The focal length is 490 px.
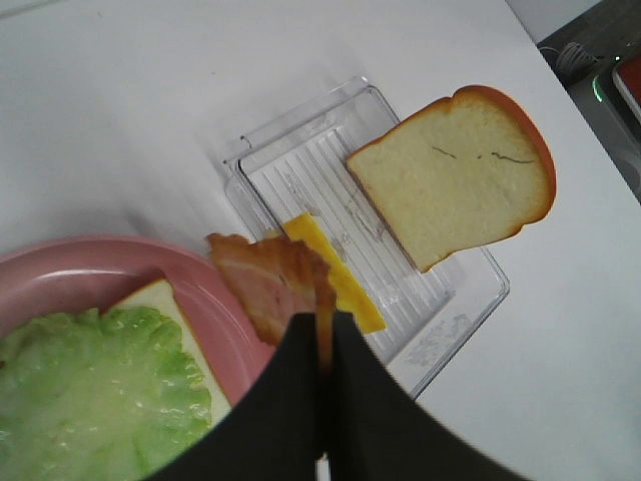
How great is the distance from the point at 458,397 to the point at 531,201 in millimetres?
170

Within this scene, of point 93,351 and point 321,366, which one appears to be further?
point 93,351

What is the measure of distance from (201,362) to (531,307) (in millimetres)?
304

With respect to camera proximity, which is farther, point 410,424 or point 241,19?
point 241,19

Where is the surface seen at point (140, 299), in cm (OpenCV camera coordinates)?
(-9.8, 4.4, 27.4)

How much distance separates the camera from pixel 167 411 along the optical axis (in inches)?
10.28

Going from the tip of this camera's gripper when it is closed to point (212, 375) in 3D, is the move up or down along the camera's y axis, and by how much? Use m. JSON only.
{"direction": "down", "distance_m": 0.057}

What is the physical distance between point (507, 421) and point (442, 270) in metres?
0.130

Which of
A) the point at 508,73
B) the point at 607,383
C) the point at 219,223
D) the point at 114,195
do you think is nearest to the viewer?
the point at 114,195

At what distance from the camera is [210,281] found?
0.967 feet

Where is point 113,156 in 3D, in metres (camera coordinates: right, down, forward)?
(-0.129, -0.039, 0.313)

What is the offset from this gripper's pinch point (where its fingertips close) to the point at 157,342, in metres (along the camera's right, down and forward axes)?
(-0.087, 0.035, 0.148)

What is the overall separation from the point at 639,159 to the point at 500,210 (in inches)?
49.04

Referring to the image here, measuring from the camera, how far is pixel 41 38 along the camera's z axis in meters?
0.314

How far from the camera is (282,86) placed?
38.5 cm

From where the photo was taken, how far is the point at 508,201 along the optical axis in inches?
12.34

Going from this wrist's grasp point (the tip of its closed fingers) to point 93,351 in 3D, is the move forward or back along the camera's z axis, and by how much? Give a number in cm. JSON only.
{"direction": "forward", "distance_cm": 13.2}

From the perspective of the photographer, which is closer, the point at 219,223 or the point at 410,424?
the point at 410,424

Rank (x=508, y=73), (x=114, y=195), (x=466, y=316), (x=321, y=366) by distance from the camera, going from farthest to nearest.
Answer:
(x=508, y=73), (x=466, y=316), (x=114, y=195), (x=321, y=366)

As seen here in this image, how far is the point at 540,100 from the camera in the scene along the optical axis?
0.527m

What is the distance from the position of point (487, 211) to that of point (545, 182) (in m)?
0.044

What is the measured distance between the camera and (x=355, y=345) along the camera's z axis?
0.098 metres

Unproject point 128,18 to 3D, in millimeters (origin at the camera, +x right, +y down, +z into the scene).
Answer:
(-131, -138, 343)

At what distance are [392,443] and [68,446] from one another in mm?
226

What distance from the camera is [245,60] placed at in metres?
0.377

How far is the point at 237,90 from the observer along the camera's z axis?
367 mm

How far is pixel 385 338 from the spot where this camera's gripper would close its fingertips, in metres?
0.258
